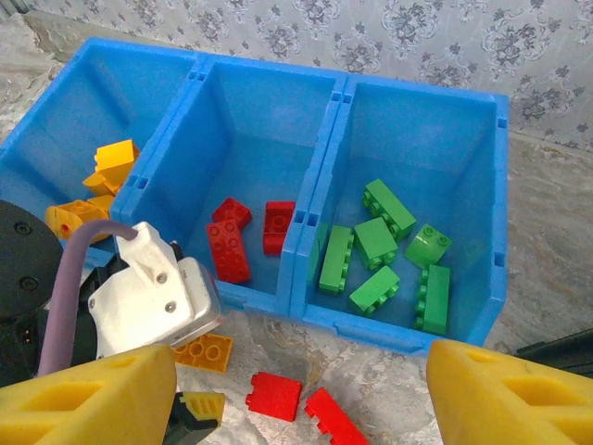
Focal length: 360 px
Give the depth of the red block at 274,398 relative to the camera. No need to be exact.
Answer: Around 12in.
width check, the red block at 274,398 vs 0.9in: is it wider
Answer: Yep.
